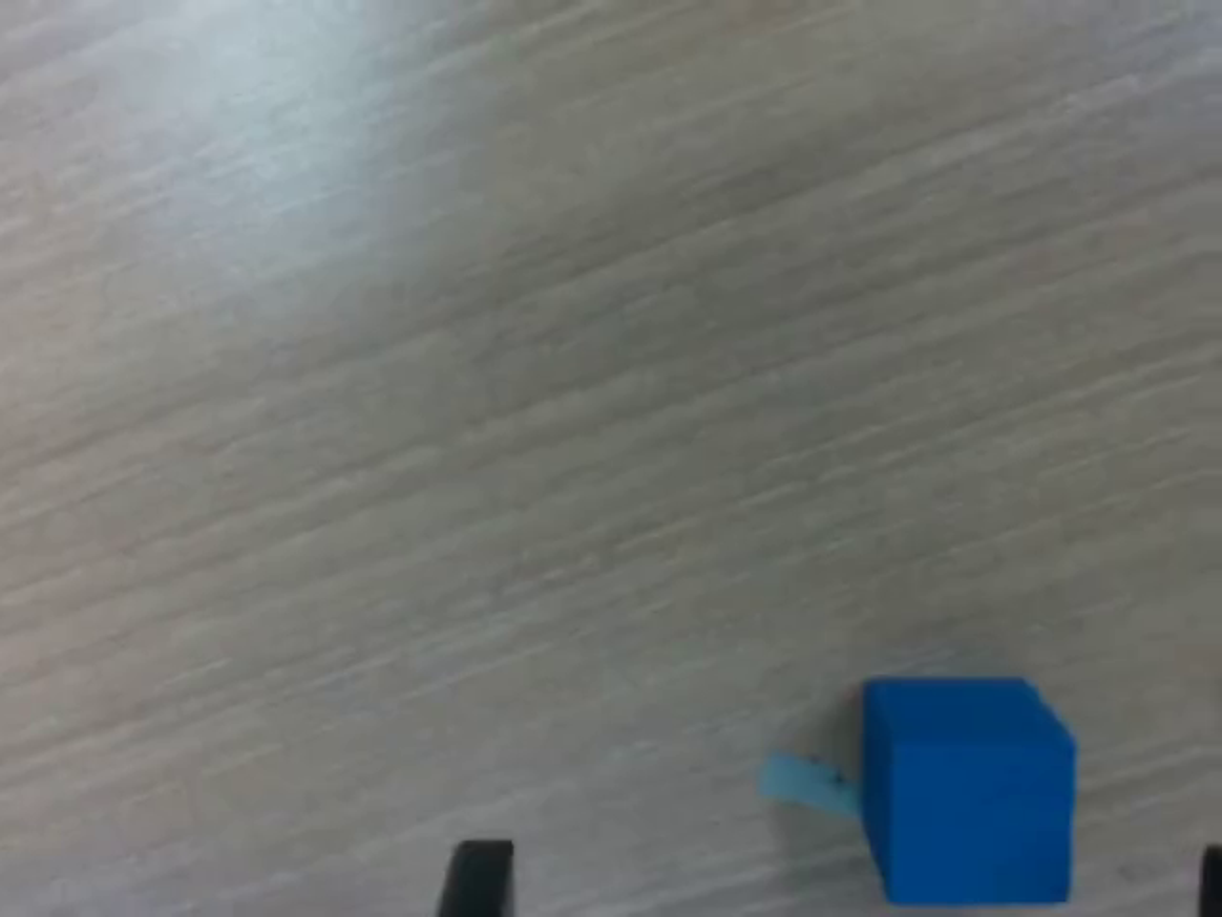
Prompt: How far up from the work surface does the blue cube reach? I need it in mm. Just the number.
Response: 28

